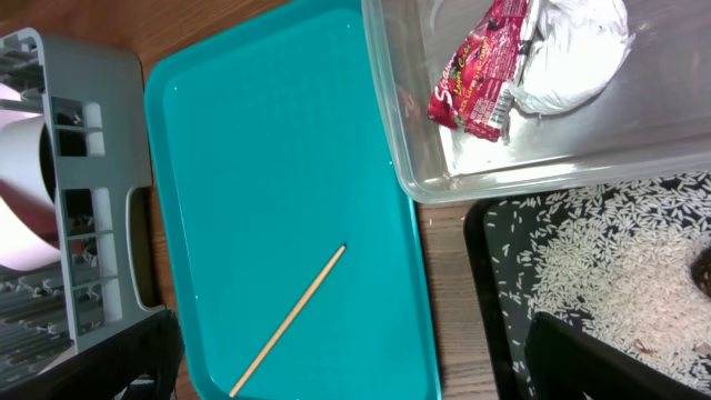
* **sideways and up-down end effector shift to the white tissue:** right 14.1 cm, up 6.2 cm
* **the red wrapper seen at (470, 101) in-plane TCP correction:** right 8.8 cm, up 2.5 cm
* **fingertip plane to the red wrapper:** 20.6 cm
* **fingers to the white tissue forward along the tool axis:** 16.9 cm
